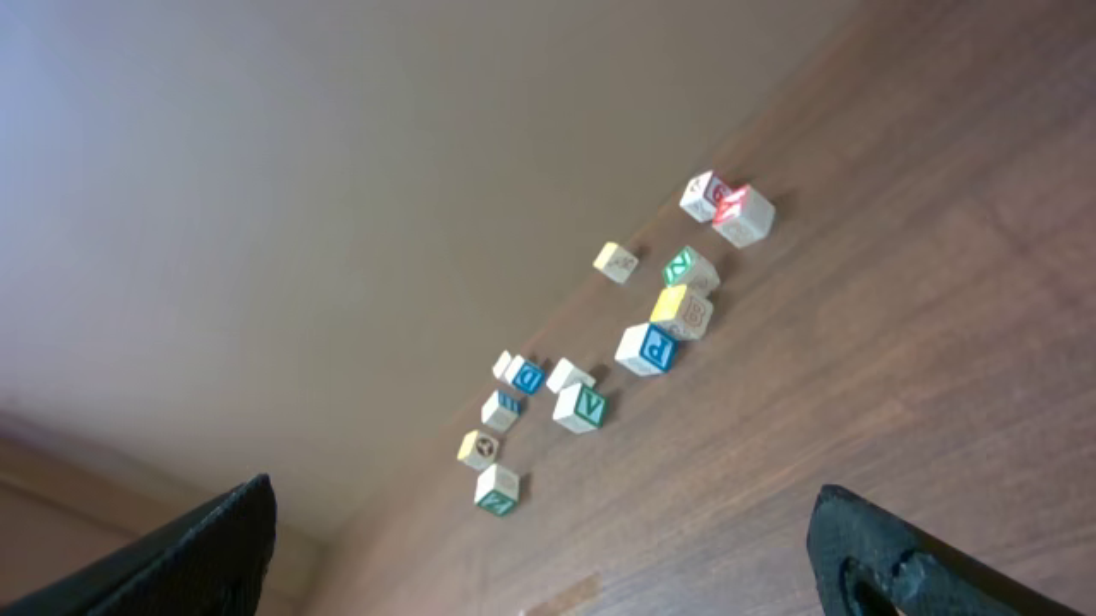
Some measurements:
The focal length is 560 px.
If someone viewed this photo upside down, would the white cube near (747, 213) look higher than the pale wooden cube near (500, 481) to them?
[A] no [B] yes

[A] no

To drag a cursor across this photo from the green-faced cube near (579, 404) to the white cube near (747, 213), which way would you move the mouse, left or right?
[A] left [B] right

[B] right

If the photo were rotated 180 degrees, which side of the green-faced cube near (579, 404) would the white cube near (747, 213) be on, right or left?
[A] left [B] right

[A] left

